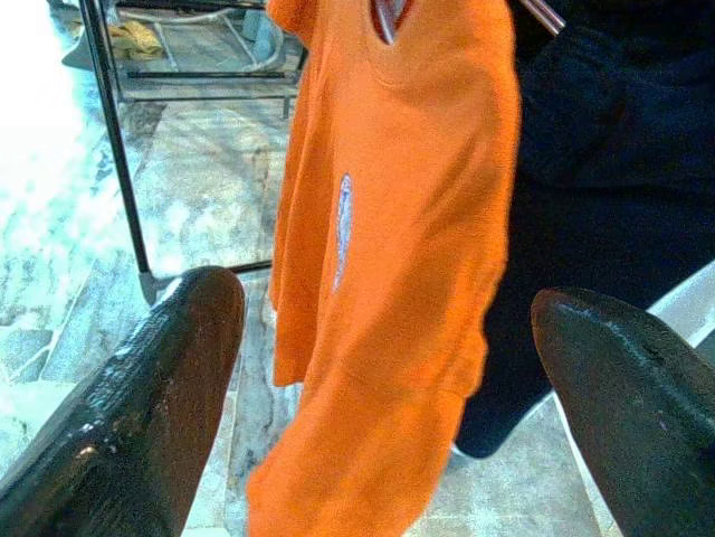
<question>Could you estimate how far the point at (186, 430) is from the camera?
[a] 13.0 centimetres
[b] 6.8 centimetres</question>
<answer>[b] 6.8 centimetres</answer>
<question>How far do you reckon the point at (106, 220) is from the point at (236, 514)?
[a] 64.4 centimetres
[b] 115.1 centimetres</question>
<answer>[a] 64.4 centimetres</answer>
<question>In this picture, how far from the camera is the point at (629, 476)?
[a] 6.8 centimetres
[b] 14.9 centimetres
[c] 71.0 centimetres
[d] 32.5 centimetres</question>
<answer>[a] 6.8 centimetres</answer>
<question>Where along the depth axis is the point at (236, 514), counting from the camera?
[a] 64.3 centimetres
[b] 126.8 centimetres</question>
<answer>[a] 64.3 centimetres</answer>
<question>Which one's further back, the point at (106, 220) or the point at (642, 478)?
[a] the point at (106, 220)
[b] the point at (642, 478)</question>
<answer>[a] the point at (106, 220)</answer>
